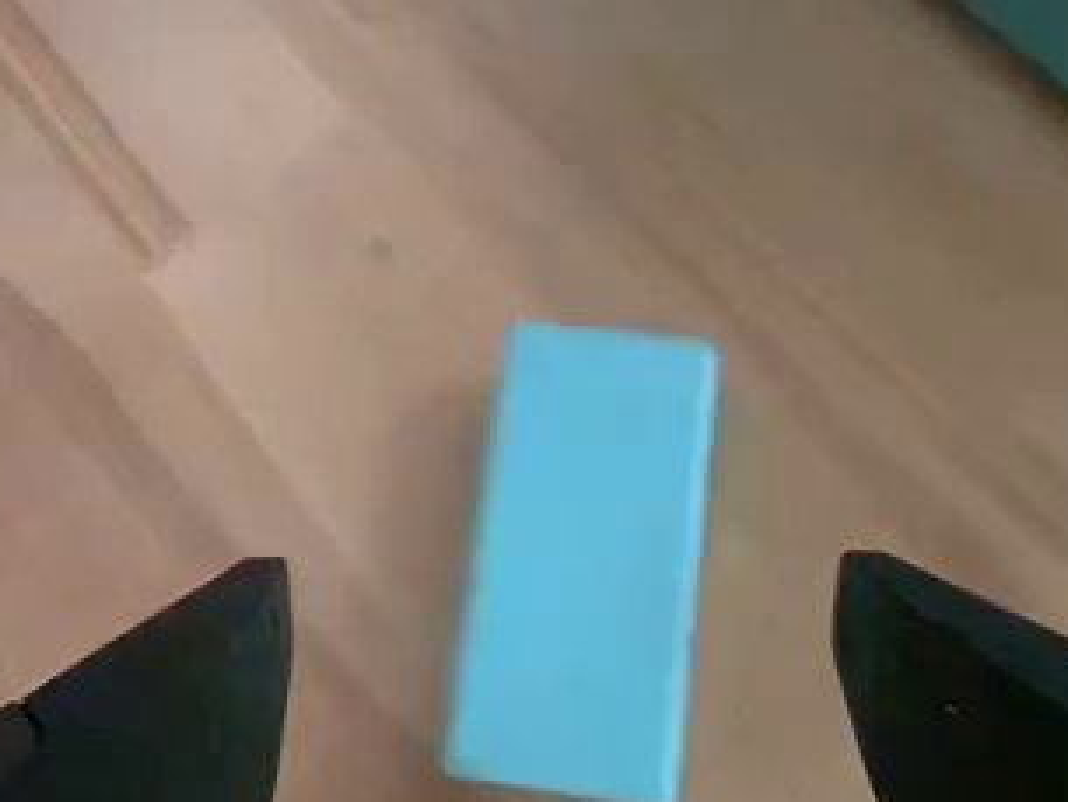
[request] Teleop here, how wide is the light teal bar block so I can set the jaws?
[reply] It measures about 2.9 centimetres.
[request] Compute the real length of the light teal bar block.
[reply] 6.1 centimetres or so.
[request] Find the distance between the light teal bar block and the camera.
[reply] The camera is 14.7 centimetres from the light teal bar block.
